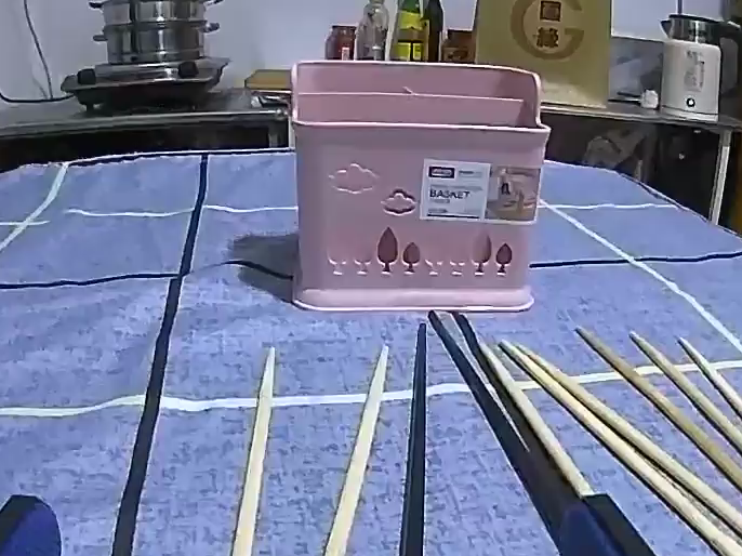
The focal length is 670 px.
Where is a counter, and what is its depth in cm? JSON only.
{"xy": [130, 126], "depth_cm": 126.1}
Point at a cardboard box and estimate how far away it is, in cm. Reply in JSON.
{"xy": [543, 30], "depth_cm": 121.5}
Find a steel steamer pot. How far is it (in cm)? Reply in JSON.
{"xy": [154, 25], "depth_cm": 133.9}
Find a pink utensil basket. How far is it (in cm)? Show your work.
Location: (413, 187)
Opposite edges: (295, 185), (539, 187)
Span in the image = √((539 − 295)² + (187 − 185)²) = 244 px
Real span ≈ 14.0 cm
Depth = focal length × real span / span in the image = 670 × 14.0 / 244 = 38.4 cm
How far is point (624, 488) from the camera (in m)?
0.238
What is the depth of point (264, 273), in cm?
43.2
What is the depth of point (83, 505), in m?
0.229
